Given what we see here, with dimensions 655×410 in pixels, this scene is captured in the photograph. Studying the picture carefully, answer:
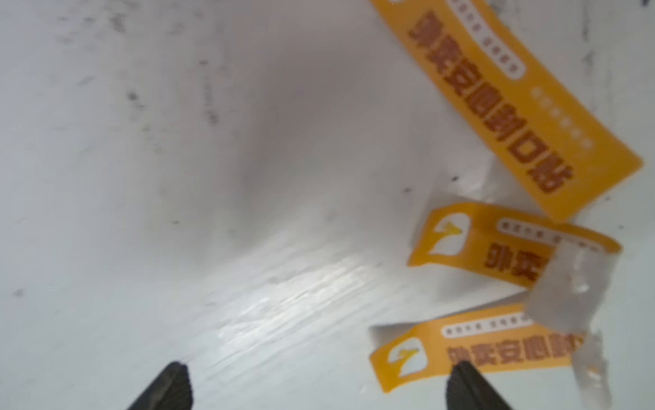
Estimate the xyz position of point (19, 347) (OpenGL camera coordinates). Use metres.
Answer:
(-0.113, -0.048, -0.140)

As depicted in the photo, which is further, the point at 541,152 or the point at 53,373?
the point at 53,373

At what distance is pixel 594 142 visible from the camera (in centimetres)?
8.1

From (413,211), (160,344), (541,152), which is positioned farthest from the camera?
(160,344)

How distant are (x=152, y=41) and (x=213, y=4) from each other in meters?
0.019

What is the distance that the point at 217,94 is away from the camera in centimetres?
9.9

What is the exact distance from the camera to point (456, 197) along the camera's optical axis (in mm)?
104

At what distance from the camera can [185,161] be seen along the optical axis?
108mm

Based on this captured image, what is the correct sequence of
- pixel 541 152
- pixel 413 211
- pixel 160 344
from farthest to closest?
1. pixel 160 344
2. pixel 413 211
3. pixel 541 152

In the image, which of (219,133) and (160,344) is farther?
(160,344)

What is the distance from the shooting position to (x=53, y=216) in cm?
11.8

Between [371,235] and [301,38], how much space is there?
0.054 meters

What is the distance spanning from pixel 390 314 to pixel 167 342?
0.250 feet

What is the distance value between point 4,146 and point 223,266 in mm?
74

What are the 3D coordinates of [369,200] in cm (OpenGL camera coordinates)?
(1.2, 0.2, -10.7)

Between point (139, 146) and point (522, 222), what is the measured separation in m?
0.109

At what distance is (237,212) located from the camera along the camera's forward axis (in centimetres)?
11.2

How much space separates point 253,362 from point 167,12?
4.14 inches

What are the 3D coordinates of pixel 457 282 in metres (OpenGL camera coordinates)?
(0.038, -0.021, -0.115)

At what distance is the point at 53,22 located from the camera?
0.313 feet

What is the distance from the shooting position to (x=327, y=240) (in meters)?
0.113

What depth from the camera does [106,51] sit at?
0.097 metres
